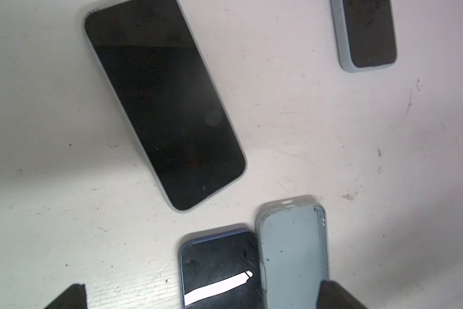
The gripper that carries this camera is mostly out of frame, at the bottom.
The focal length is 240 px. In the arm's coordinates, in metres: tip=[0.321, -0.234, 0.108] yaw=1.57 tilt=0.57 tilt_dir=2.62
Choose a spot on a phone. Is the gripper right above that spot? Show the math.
Phone: pixel (148, 55)
Where the gripper would land: (162, 231)
Gap right in the image ≈ -0.013 m
Gap up in the image ≈ 0.125 m
Image right, in the arm's axes = (cos(yaw), sin(yaw)) = (cos(1.57), sin(1.57)) = (0.001, 1.000)
Image up, in the arm's axes = (-sin(yaw), cos(yaw)) = (-1.000, 0.001)
Move = gap right × image right + gap up × image up = -0.013 × (0.001, 1.000) + 0.125 × (-1.000, 0.001) = (-0.125, -0.013) m
Target = tip + move = (0.321, -0.234) + (-0.125, -0.013) = (0.196, -0.247) m
Length of the move = √((-0.125)² + (-0.013)²) = 0.126 m
Lined up (within 0.02 m)? 0.126 ≥ 0.02, so no
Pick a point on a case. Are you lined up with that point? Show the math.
Case: pixel (290, 224)
Where the gripper would land: (162, 231)
Gap right in the image ≈ 0.121 m
Gap up in the image ≈ -0.003 m
Image right, in the arm's axes = (cos(yaw), sin(yaw)) = (cos(1.57), sin(1.57)) = (0.001, 1.000)
Image up, in the arm's axes = (-sin(yaw), cos(yaw)) = (-1.000, 0.001)
Move = gap right × image right + gap up × image up = 0.121 × (0.001, 1.000) + (-0.003) × (-1.000, 0.001) = (0.003, 0.121) m
Target = tip + move = (0.321, -0.234) + (0.003, 0.121) = (0.324, -0.113) m
Length of the move = √(0.003² + 0.121²) = 0.121 m
Lined up (within 0.02 m)? 0.121 ≥ 0.02, so no
